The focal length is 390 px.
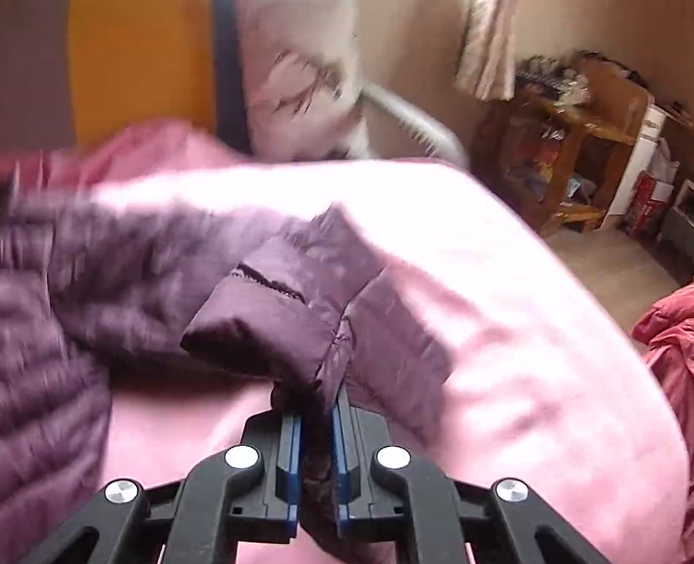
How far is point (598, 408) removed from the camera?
0.23 m

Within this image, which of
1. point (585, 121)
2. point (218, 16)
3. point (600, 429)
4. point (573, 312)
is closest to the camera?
point (600, 429)

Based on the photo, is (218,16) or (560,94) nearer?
(218,16)

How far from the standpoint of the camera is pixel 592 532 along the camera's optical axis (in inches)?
6.17

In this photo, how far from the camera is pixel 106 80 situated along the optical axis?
72.7 centimetres

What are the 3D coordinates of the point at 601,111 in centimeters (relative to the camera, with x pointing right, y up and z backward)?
(124.7, 81.1, -144.5)

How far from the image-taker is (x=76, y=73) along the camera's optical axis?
68.2 cm

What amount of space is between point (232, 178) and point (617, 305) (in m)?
1.46

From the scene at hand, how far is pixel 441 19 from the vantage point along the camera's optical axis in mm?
1225

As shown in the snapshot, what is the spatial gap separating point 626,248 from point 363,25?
1.60 m

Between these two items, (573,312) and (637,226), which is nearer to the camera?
(573,312)

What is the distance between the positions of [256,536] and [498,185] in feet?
6.03

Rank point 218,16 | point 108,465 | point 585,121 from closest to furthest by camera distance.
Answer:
point 108,465, point 218,16, point 585,121

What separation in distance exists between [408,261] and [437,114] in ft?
4.38

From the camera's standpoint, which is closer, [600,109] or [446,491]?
[446,491]

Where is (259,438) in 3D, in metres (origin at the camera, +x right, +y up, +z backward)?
(-0.021, -0.039, -0.090)

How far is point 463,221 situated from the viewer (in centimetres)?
43.3

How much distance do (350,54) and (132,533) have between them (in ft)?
3.44

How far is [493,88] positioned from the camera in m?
1.27

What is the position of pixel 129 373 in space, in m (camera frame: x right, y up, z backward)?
(-0.141, -0.060, -0.220)

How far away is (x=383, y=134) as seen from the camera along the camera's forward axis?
3.536ft

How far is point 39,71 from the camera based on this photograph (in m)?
0.63

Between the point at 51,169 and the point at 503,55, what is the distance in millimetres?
1490
